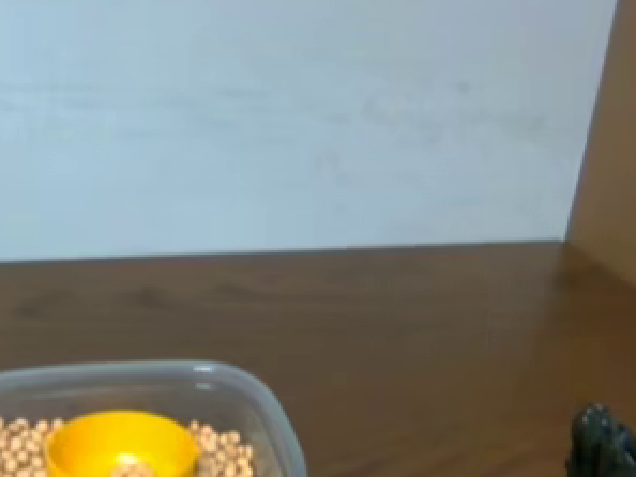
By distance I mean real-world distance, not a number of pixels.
How far are pixel <577, 1> and pixel <397, 234> from each other? -> 27.8 centimetres.
How far are pixel <577, 298> and pixel <260, 416> from each other? -> 43.1 centimetres.
How far are pixel <78, 300> and pixel <521, 319> from each other? -> 37.1 centimetres.
